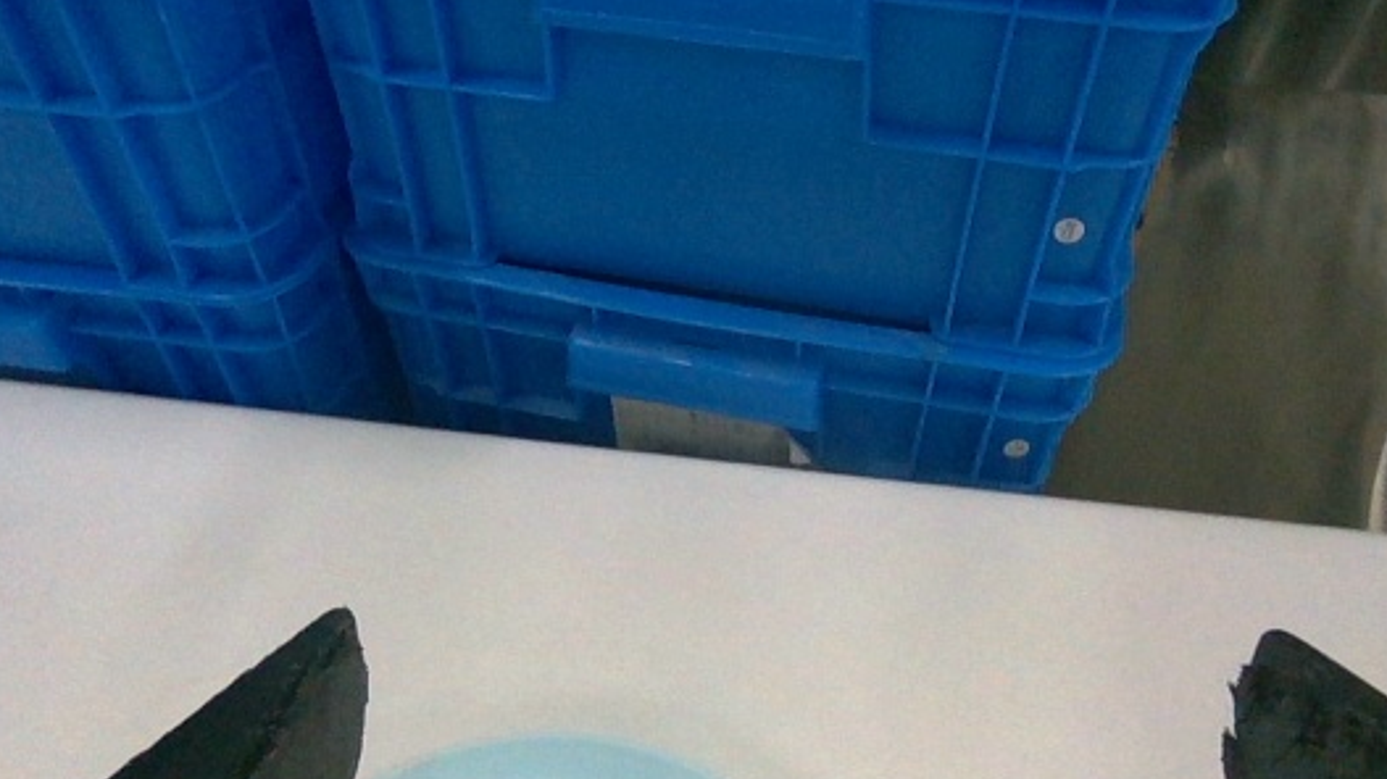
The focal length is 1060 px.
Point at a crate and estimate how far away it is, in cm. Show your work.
Position in the image: (877, 106)
Opposite edges: (317, 17), (1177, 101)
Apparent size = sqrt((1177 - 317)**2 + (101 - 17)**2) = 864 px
True size ~ 28.8 cm
Distance = focal length * true size / apparent size = 1060 * 28.8 / 864 = 35.3 cm
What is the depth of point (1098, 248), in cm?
37.1
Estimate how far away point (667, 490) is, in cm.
41.3
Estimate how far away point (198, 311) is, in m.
0.42
